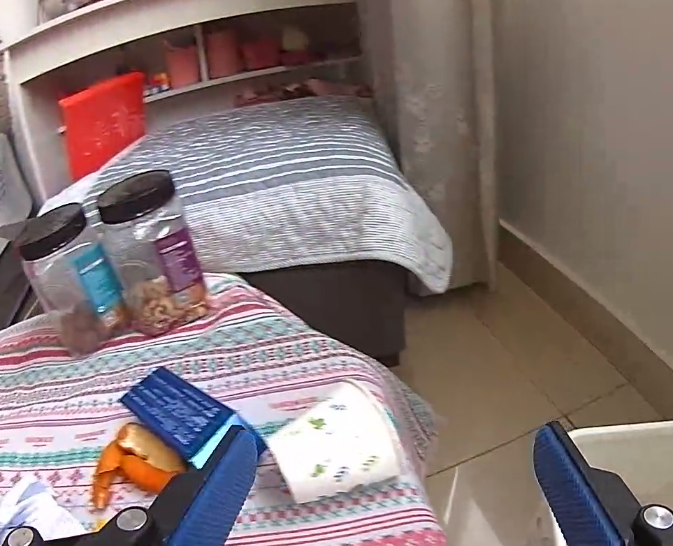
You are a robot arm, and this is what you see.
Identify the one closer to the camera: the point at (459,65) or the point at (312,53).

The point at (459,65)

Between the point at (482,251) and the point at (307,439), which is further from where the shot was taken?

The point at (482,251)

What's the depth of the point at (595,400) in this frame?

Approximately 61.3 cm

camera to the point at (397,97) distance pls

Approximately 67.0 cm

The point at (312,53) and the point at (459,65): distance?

Approximately 72.6 cm

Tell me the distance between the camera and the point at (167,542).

Approximately 6.4 cm

